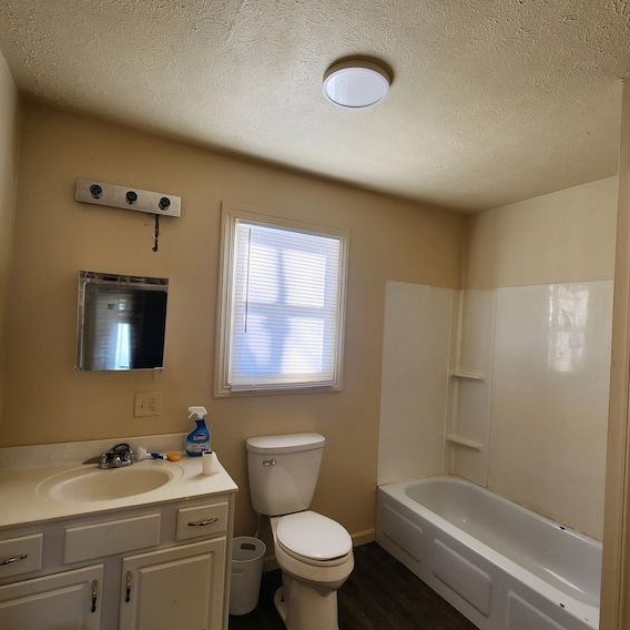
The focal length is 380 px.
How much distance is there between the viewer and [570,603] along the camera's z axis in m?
1.58

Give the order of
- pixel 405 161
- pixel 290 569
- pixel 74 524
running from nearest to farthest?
pixel 74 524 < pixel 290 569 < pixel 405 161

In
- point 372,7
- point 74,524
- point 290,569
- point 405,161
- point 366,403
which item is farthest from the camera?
point 366,403

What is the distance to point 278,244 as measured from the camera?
2.32m

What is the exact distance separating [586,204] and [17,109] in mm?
2917

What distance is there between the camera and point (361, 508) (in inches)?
103

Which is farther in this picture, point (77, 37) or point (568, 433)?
point (568, 433)

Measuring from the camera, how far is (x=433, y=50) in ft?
4.22

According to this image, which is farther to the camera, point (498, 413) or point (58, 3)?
point (498, 413)

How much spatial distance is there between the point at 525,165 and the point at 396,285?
1.04m

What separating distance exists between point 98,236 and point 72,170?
0.31 meters

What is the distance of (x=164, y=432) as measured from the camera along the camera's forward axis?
1.98 metres

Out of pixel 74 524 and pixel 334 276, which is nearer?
pixel 74 524

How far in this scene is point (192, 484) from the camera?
64.0 inches

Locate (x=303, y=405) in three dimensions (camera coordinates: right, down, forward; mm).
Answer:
(-72, 564, 2378)

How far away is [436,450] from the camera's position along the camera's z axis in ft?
9.57

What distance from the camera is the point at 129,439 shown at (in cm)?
189

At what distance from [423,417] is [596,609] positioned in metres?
1.41

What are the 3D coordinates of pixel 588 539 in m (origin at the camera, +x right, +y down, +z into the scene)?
(1.51, 1.24, 2.07)

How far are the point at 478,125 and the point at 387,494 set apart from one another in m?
2.23

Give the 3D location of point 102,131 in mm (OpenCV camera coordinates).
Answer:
(-1012, -873, 1873)

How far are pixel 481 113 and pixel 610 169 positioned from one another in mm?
991

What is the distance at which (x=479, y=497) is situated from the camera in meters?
2.68
